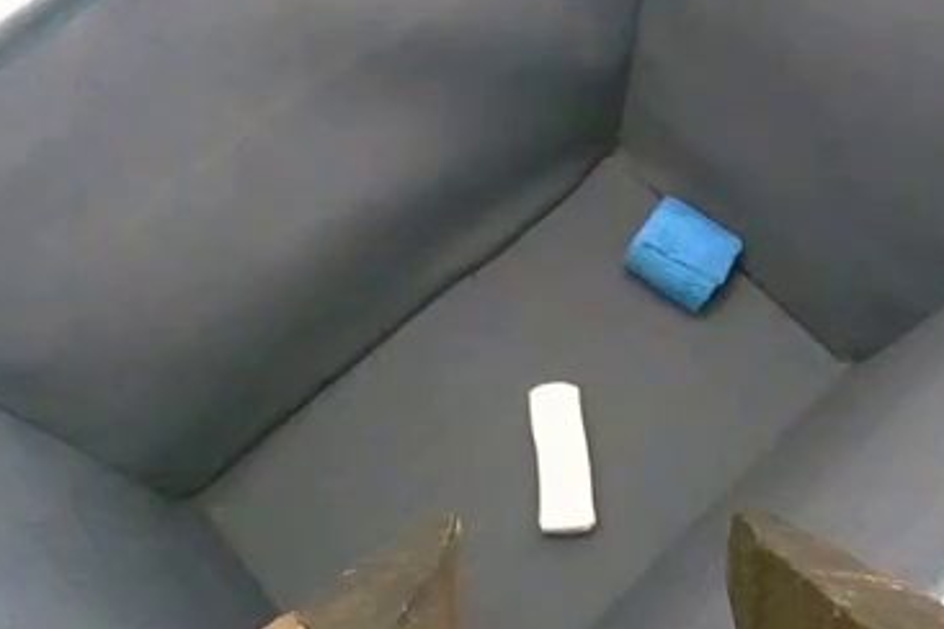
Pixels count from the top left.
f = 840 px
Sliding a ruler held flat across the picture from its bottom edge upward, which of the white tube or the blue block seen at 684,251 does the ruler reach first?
the white tube

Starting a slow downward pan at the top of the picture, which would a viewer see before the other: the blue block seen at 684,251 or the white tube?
the blue block

